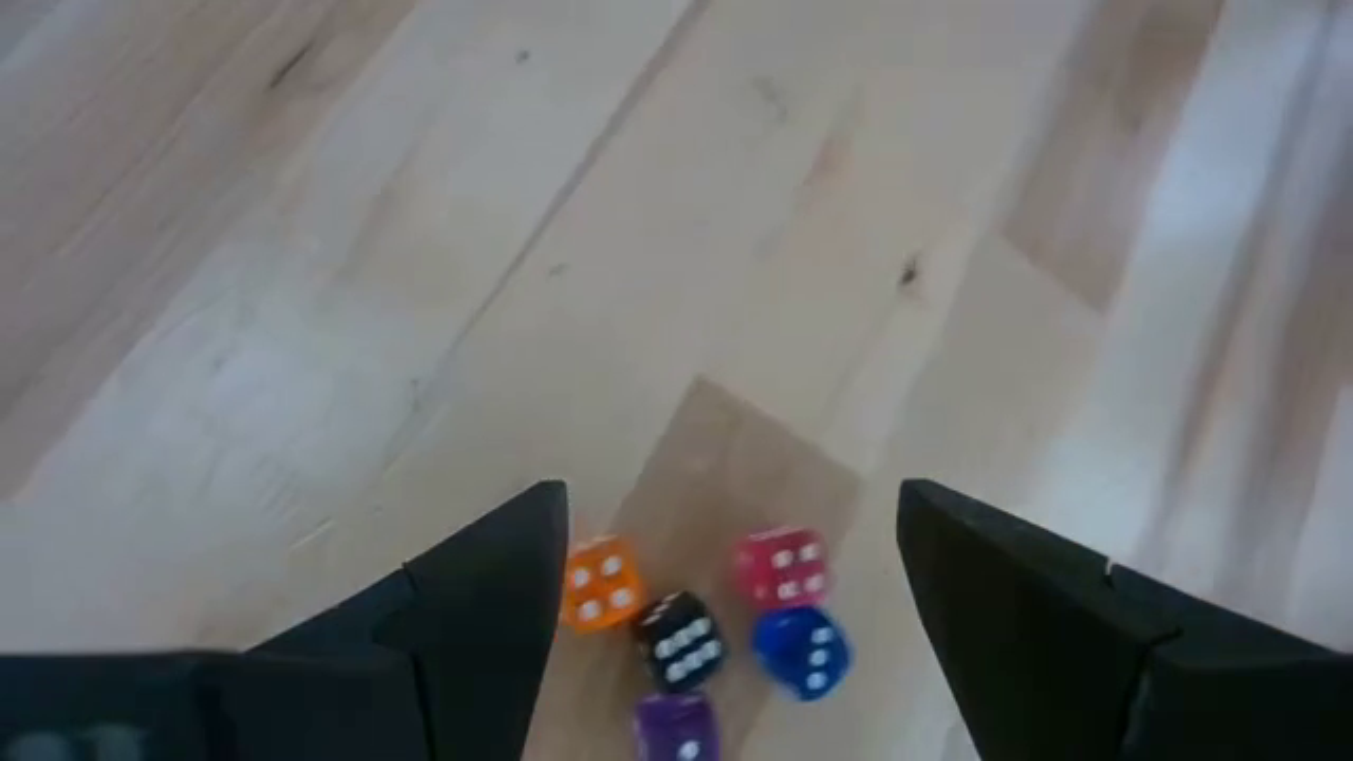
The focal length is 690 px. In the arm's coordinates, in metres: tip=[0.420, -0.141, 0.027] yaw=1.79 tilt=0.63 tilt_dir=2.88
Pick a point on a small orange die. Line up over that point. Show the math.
Small orange die: at (603, 584)
Spot straight below the gripper: (682, 511)
Error right in the image: about -0.019 m
Error up in the image: about -0.013 m
Image right, in the arm's axes = (cos(yaw), sin(yaw)) = (cos(1.79), sin(1.79)) = (-0.217, 0.976)
Image up, in the arm's axes = (-sin(yaw), cos(yaw)) = (-0.976, -0.217)
Move = error right * image right + error up * image up = -0.019 * (-0.217, 0.976) + (-0.013) * (-0.976, -0.217) = (0.017, -0.016) m
Target = tip + move = (0.420, -0.141) + (0.017, -0.016) = (0.437, -0.157) m
Distance to move = sqrt(0.017^2 + (-0.016)^2) = 0.023 m
Lined up to begin with (within 0.02 m)? 0.023 >= 0.02, so no
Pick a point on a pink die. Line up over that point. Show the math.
Pink die: at (783, 552)
Spot straight below the gripper: (682, 511)
Error right in the image: about 0.016 m
Error up in the image: about -0.008 m
Image right, in the arm's axes = (cos(yaw), sin(yaw)) = (cos(1.79), sin(1.79)) = (-0.217, 0.976)
Image up, in the arm's axes = (-sin(yaw), cos(yaw)) = (-0.976, -0.217)
Move = error right * image right + error up * image up = 0.016 * (-0.217, 0.976) + (-0.008) * (-0.976, -0.217) = (0.004, 0.017) m
Target = tip + move = (0.420, -0.141) + (0.004, 0.017) = (0.424, -0.124) m
Distance to move = sqrt(0.004^2 + 0.017^2) = 0.017 m
Lined up to begin with (within 0.02 m)? 0.017 < 0.02, so yes
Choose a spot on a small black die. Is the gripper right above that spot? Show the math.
Small black die: at (679, 635)
Spot straight below the gripper: (682, 511)
Error right in the image: about -0.005 m
Error up in the image: about -0.021 m
Image right, in the arm's axes = (cos(yaw), sin(yaw)) = (cos(1.79), sin(1.79)) = (-0.217, 0.976)
Image up, in the arm's axes = (-sin(yaw), cos(yaw)) = (-0.976, -0.217)
Move = error right * image right + error up * image up = -0.005 * (-0.217, 0.976) + (-0.021) * (-0.976, -0.217) = (0.022, 0.000) m
Target = tip + move = (0.420, -0.141) + (0.022, 0.000) = (0.442, -0.141) m
Distance to move = sqrt(0.022^2 + 0.000^2) = 0.022 m
Lined up (within 0.02 m)? 0.022 >= 0.02, so no
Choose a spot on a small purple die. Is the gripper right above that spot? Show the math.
Small purple die: at (673, 717)
Spot straight below the gripper: (682, 511)
Error right in the image: about -0.005 m
Error up in the image: about -0.037 m
Image right, in the arm's axes = (cos(yaw), sin(yaw)) = (cos(1.79), sin(1.79)) = (-0.217, 0.976)
Image up, in the arm's axes = (-sin(yaw), cos(yaw)) = (-0.976, -0.217)
Move = error right * image right + error up * image up = -0.005 * (-0.217, 0.976) + (-0.037) * (-0.976, -0.217) = (0.037, 0.003) m
Target = tip + move = (0.420, -0.141) + (0.037, 0.003) = (0.457, -0.138) m
Distance to move = sqrt(0.037^2 + 0.003^2) = 0.037 m
Lined up (within 0.02 m)? 0.037 >= 0.02, so no
